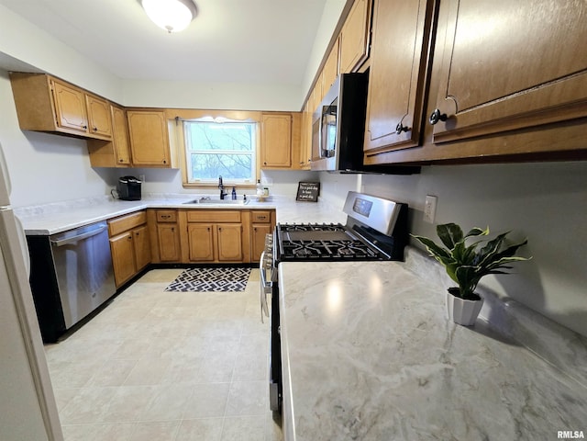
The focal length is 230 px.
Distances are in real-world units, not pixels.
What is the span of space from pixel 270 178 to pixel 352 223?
2.21 meters

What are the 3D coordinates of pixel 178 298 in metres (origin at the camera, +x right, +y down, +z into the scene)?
(-1.21, 0.81, 2.46)

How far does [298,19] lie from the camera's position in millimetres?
1872

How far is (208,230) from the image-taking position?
314 centimetres

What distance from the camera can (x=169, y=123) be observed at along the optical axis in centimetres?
327

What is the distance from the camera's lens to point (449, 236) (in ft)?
2.33

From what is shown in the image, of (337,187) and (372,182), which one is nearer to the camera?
(372,182)

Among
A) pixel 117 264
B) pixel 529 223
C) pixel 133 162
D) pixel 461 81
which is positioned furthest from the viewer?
pixel 133 162

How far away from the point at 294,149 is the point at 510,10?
3063mm

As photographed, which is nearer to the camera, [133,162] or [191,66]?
[191,66]

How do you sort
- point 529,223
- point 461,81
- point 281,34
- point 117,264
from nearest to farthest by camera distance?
point 461,81, point 529,223, point 281,34, point 117,264

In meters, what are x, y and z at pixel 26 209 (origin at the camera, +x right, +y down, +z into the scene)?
(-2.45, -0.11, 2.15)

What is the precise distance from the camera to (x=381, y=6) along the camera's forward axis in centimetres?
87

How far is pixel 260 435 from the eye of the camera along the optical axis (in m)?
1.19

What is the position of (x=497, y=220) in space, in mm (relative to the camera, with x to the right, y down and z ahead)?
(623, 1, 717)

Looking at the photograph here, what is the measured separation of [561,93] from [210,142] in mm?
3746

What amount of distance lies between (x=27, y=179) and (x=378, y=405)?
3.26 metres

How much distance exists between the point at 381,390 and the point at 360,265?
2.19ft

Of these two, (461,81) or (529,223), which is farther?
(529,223)

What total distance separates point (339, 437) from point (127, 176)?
3.90 m

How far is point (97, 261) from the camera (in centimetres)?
217

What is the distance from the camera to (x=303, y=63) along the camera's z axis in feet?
8.63

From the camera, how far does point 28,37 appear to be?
1.91 metres
